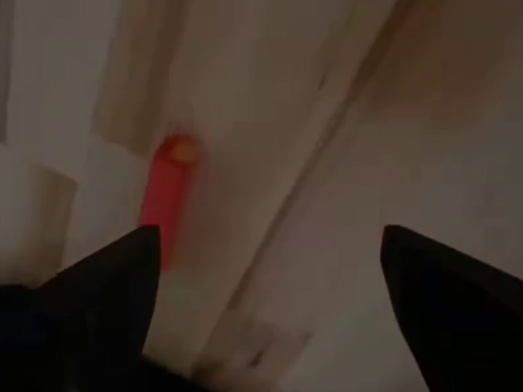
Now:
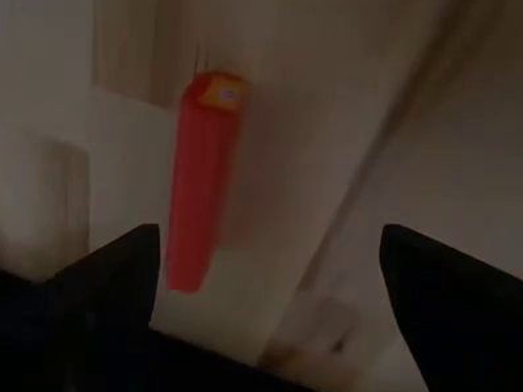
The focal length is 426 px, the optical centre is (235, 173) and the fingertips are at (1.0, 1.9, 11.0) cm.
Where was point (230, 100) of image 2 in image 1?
[189, 157]
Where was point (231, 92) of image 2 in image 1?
[191, 152]
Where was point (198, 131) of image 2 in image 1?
[164, 178]
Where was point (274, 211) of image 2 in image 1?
[214, 244]
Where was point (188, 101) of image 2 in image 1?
[158, 155]
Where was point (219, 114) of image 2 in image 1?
[180, 166]
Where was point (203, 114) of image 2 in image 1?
[169, 166]
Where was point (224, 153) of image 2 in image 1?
[181, 194]
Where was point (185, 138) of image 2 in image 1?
[155, 181]
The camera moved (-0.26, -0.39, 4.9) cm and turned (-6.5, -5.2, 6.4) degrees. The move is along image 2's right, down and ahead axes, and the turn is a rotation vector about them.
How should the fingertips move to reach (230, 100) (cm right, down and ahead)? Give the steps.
Same point in image 1: (189, 157)
Lens distortion: small, but the shift is too small to rely on once the turn is undone
Depth by eye ~ 11.2 cm
Right of the camera = (x - centre x) * depth / focal length = (230 - 235) * 11.2 / 426 = -0.1 cm
Down from the camera = (y - centre y) * depth / focal length = (100 - 173) * 11.2 / 426 = -1.9 cm
Offset = (right, down, depth) - fingertips = (-0.1, -1.9, 11.2) - (1.0, 1.9, 11.0) = (-1.1, -3.8, 0.2) cm
Is that point where the fingertips would close? no
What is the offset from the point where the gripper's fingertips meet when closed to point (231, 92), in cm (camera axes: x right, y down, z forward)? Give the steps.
Same point in image 1: (191, 152)
Lens distortion: small
With the camera's turn undone = (191, 152) rotated by (6.5, 5.2, -6.4) degrees = (225, 106)
Shift in y = 106 - 92 = 14 px
Pixels from centre = 106 - 173 = -67 px
Depth = (focal length * move down - pixels from centre * move ahead) / shift = (426 * (-0.39) - (-67) * 4.9) / 14 = (-166.14 - (-328.3)) / 14 = 162.16 / 14 = 11.6 cm
Right of the camera = (x - centre x) * depth / focal length = (231 - 235) * 11.6 / 426 = -0.1 cm
Down from the camera = (y - centre y) * depth / focal length = (92 - 173) * 11.6 / 426 = -2.2 cm
Offset = (right, down, depth) - fingertips = (-0.1, -2.2, 11.6) - (1.0, 1.9, 11.0) = (-1.1, -4.1, 0.6) cm
Is that point where the fingertips would close? no
